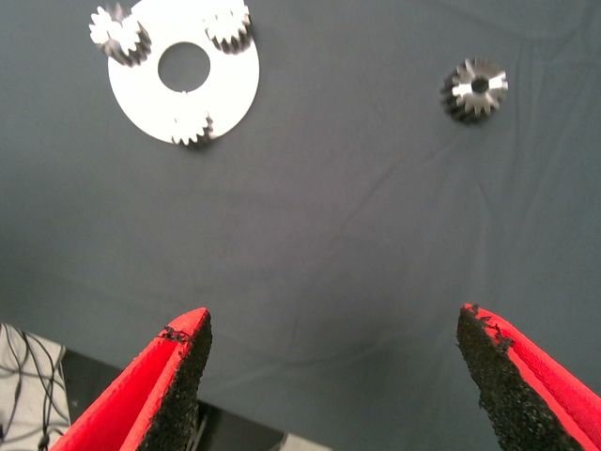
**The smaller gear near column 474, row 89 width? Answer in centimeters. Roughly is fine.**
My estimate is 5 cm.

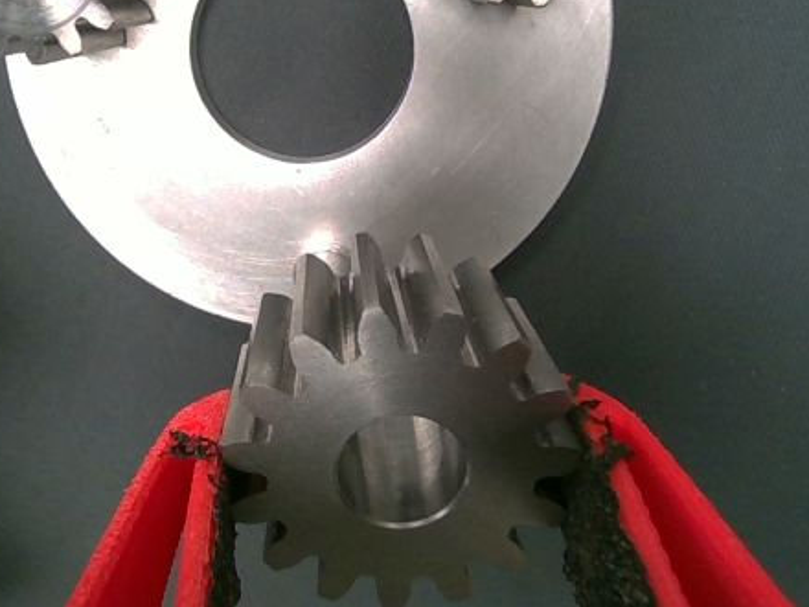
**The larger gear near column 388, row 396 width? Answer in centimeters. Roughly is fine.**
My estimate is 4 cm.

